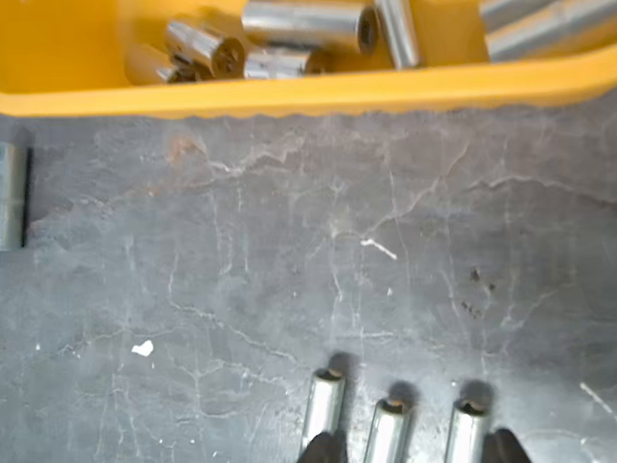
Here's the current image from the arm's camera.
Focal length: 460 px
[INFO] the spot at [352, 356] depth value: 17.3 cm
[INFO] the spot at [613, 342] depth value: 12.7 cm
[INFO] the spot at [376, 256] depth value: 16.7 cm
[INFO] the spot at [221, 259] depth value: 20.3 cm
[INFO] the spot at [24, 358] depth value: 26.3 cm
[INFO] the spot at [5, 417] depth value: 26.9 cm
